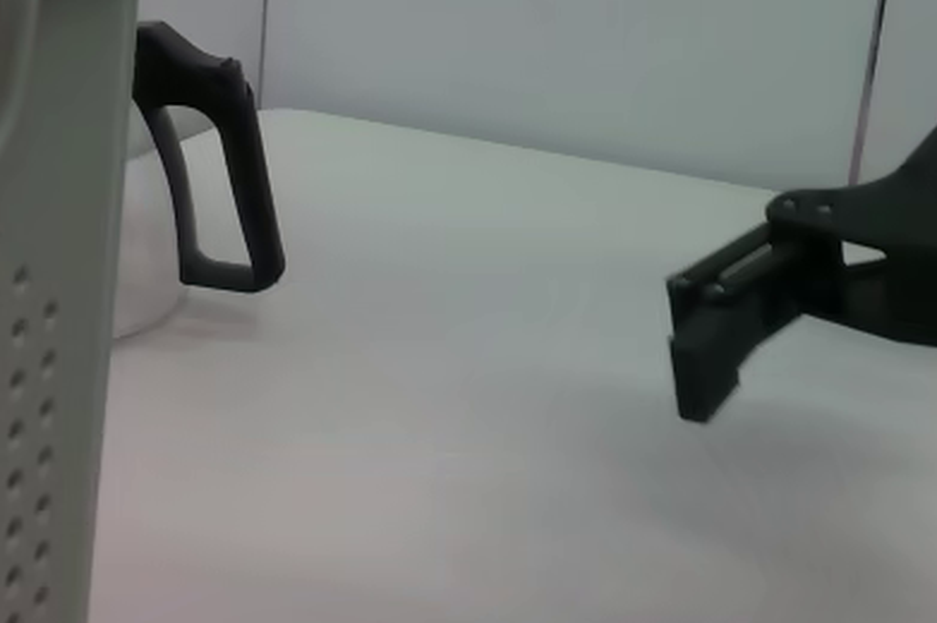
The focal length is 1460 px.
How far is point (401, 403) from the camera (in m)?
0.537
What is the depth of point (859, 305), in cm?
35.3
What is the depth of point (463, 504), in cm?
47.0
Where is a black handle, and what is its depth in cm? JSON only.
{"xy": [176, 75], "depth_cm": 54.7}
